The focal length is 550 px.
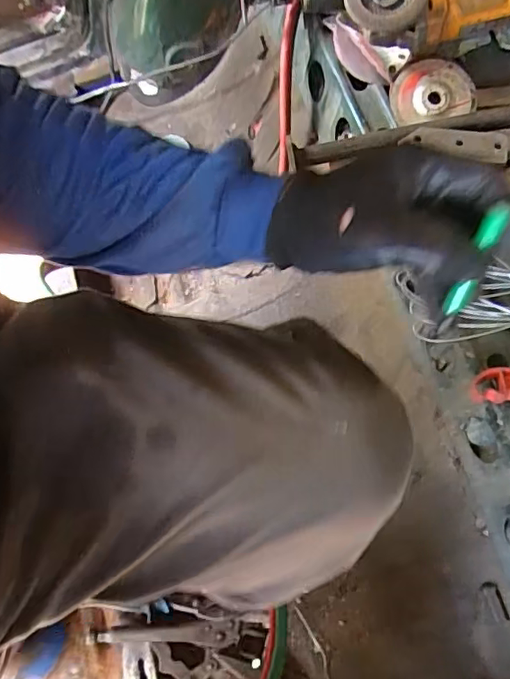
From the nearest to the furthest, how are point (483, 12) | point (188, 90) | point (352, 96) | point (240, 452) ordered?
point (240, 452), point (483, 12), point (352, 96), point (188, 90)

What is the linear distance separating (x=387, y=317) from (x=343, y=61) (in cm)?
32.5

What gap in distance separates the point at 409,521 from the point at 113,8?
0.928 m

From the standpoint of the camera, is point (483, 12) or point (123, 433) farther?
point (483, 12)

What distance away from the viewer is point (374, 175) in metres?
0.310

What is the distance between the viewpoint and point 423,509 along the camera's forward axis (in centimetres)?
61.3

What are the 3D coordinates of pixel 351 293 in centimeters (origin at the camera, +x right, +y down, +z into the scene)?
(12.9, -5.9, 69.8)

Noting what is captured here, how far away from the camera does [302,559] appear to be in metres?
0.347

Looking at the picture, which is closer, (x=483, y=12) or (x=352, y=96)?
(x=483, y=12)

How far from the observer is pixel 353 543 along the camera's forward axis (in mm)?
342

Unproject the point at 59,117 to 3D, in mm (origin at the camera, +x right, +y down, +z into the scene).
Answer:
(-122, -141, 358)

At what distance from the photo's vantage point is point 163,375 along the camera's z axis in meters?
0.344

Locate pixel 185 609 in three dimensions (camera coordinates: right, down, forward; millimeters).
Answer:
(-84, 341, 704)

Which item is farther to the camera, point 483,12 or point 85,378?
point 483,12

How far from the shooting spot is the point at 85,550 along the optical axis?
36.6cm

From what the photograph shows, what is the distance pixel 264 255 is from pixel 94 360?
128 mm

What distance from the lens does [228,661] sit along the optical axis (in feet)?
2.244

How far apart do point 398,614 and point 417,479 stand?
16.1 centimetres

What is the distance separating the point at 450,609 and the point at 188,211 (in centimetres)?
52.0

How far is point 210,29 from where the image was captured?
87.9 centimetres

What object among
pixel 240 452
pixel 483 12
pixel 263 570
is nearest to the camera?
pixel 240 452

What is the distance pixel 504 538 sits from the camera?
0.527 meters

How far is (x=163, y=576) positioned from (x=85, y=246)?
0.224 m
